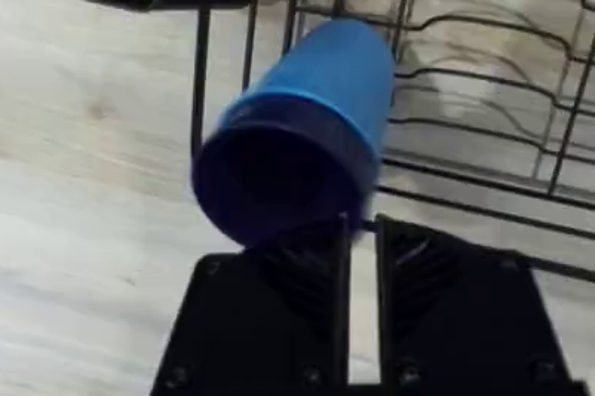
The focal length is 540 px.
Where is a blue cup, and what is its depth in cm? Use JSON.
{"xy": [287, 160], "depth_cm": 26.2}
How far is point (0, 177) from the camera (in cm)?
40.5
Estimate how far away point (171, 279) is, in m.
0.406
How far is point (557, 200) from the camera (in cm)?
33.7
